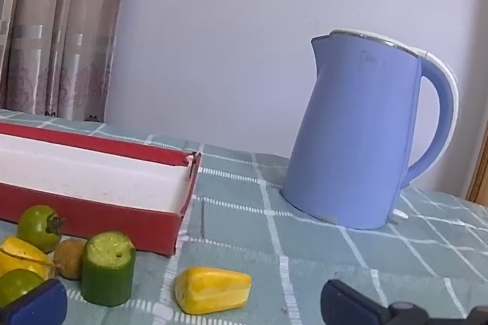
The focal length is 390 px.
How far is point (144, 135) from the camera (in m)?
0.67
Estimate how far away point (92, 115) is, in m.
1.38
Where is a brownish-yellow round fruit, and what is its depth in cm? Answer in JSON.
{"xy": [69, 252], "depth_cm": 24.1}
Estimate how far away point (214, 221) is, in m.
0.38
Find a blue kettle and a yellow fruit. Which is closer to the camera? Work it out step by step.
Blue kettle: pixel (348, 172), depth ≈ 42.3 cm
Yellow fruit: pixel (201, 289), depth ≈ 23.0 cm
Depths: 23.0 < 42.3
Closer to the camera: yellow fruit
